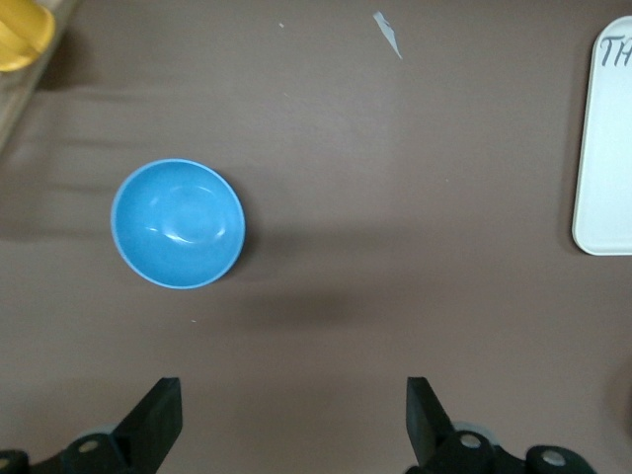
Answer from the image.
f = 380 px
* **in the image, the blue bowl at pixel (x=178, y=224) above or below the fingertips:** above
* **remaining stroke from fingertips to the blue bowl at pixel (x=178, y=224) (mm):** 272
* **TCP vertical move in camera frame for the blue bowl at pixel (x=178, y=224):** up
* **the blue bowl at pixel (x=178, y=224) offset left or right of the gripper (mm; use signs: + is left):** 149
